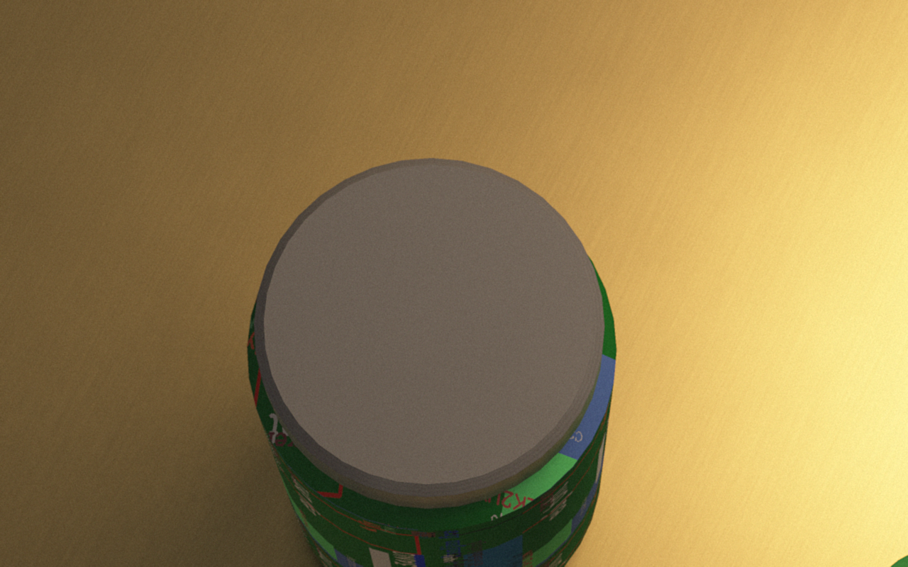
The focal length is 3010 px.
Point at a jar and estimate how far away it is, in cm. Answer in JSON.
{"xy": [435, 371], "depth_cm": 56.2}
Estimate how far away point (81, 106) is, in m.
0.72
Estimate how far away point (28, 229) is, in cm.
71.2
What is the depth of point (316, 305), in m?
0.57
